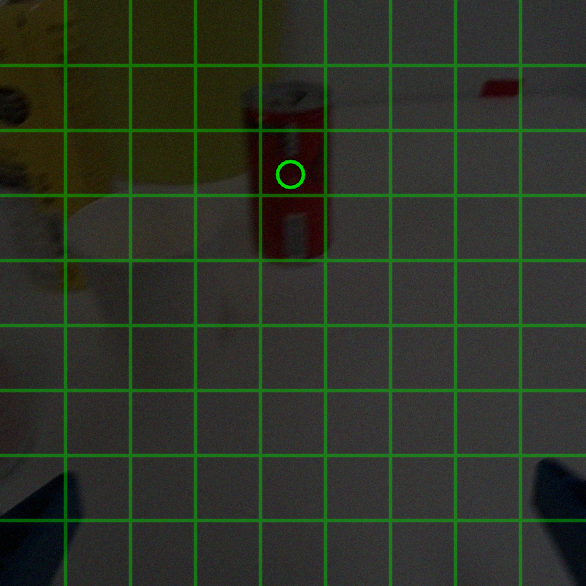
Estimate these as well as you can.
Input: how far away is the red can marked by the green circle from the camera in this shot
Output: Around 35.7 cm.
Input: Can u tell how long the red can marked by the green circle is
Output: Around 11.1 cm.
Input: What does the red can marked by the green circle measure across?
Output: Around 5.0 cm.
